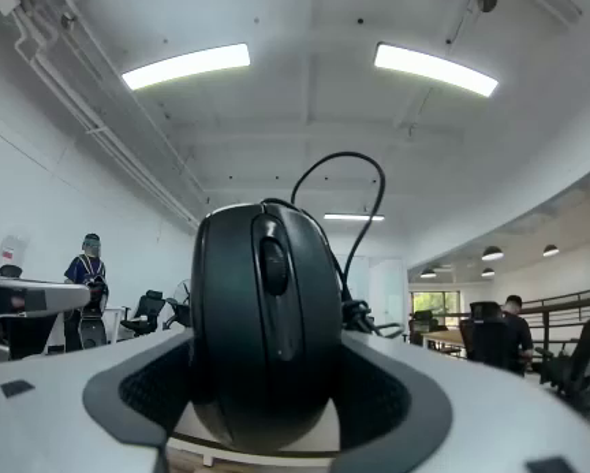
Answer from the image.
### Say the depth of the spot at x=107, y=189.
Roughly 93.1 inches

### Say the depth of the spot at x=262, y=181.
Roughly 172.2 inches

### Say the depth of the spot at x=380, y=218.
Roughly 153.4 inches

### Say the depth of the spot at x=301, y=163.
Roughly 152.7 inches

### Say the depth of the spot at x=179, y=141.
Roughly 116.4 inches

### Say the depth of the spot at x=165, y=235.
Roughly 152.7 inches

